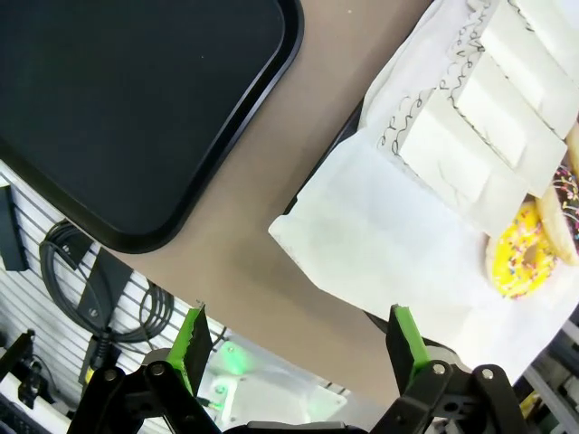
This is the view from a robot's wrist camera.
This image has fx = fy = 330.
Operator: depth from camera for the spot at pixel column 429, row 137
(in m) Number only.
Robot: 0.196
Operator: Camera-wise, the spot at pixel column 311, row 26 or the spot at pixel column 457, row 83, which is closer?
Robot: spot at pixel column 457, row 83
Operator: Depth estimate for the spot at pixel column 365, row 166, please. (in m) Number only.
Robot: 0.237
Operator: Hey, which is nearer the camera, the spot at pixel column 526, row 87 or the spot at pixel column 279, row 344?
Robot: spot at pixel column 526, row 87
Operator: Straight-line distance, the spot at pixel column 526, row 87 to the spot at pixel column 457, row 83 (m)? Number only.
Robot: 0.067
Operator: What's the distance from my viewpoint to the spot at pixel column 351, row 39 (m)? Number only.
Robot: 0.227
